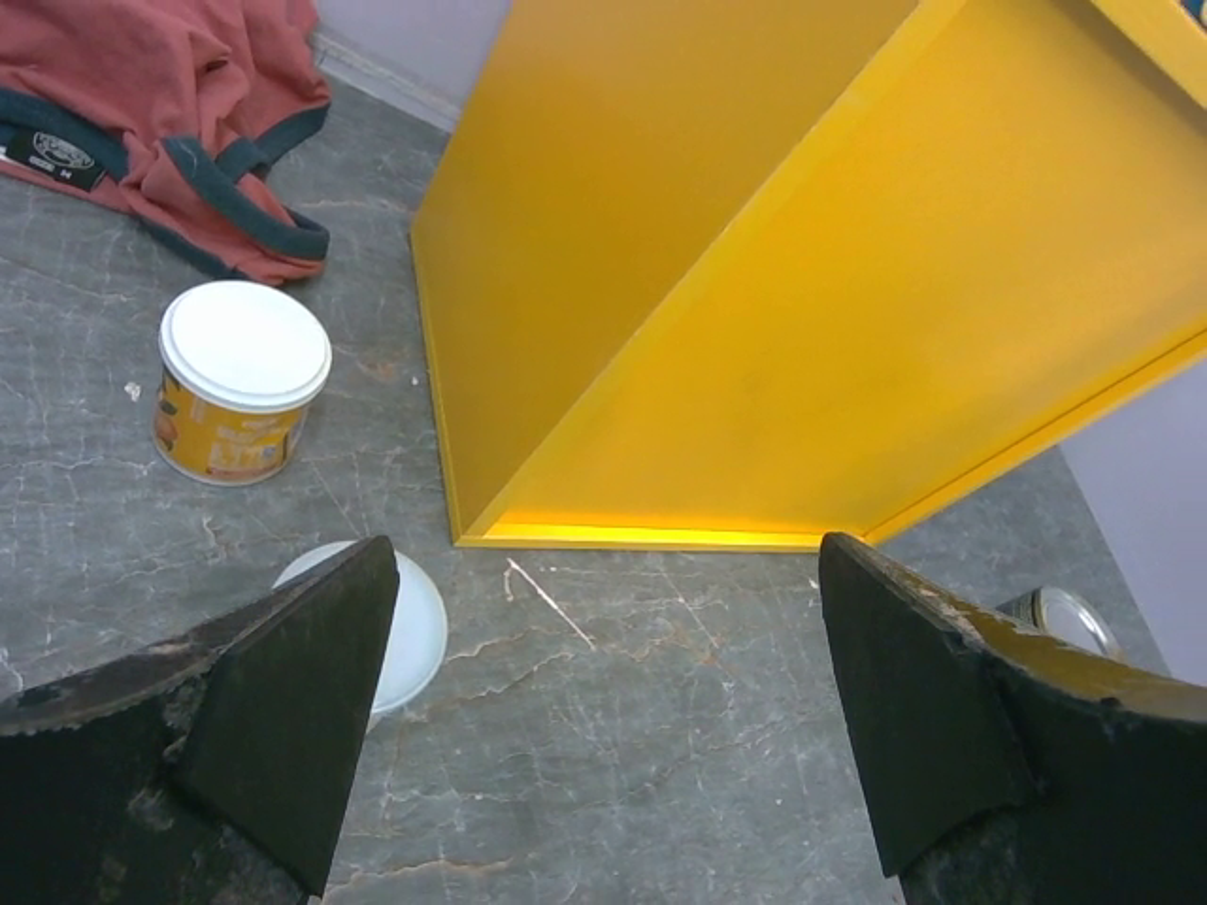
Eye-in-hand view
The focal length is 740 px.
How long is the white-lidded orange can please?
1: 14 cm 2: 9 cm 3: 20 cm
2
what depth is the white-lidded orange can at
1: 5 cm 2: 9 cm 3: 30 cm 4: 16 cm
3
